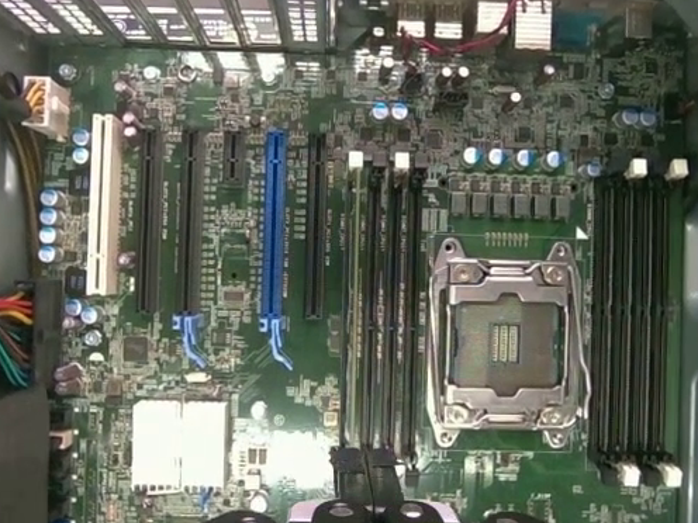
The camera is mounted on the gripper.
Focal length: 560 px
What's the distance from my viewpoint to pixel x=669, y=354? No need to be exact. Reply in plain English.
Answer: In camera coordinates, pixel x=669, y=354 has a depth of 28 centimeters.
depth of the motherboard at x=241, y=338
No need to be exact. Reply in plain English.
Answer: The motherboard at x=241, y=338 lies at roughly 27 centimeters from the camera.
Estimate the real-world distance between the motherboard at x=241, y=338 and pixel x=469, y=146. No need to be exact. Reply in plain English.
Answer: The motherboard at x=241, y=338 and pixel x=469, y=146 are 15 centimeters apart.
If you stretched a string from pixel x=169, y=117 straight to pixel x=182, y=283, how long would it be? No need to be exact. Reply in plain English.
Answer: Pixel x=182, y=283 lies at a distance from pixel x=169, y=117 of about 8 centimeters.
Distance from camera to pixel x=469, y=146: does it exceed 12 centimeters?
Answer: Yes
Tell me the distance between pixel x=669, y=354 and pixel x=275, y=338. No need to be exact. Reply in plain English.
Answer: The real-world distance between pixel x=669, y=354 and pixel x=275, y=338 is approximately 20 centimeters.
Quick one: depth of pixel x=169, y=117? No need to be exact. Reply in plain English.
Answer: The depth at pixel x=169, y=117 is 27 centimeters.
